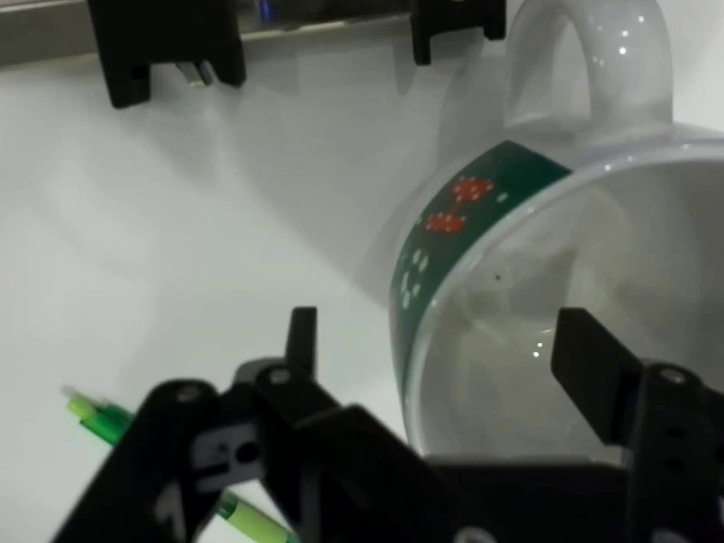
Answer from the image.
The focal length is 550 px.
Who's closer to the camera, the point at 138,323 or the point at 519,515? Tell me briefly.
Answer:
The point at 519,515, by the look of it.
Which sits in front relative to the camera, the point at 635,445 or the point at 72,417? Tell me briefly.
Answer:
the point at 635,445
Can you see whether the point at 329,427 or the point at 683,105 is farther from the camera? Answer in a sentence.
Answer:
The farther one is the point at 683,105.
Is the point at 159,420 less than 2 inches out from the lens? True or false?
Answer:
false
